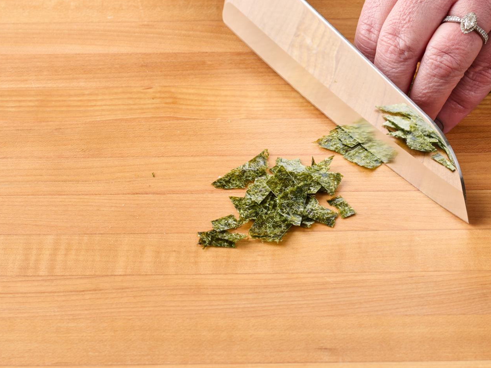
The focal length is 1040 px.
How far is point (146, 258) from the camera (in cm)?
45.2
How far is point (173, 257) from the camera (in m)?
0.453
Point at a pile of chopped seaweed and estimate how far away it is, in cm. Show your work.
Position in the image: (276, 199)
Endpoints: (198, 233), (340, 180)
Size in the image = √((340 − 198)² + (233 − 180)²) = 152 px
True size ≈ 6.8 cm
Distance = focal length × true size ÷ size in the image = 1040 × 6.8 ÷ 152 = 46.5 cm
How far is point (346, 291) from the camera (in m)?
0.443
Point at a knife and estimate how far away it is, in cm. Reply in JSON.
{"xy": [316, 54], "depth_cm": 49.6}
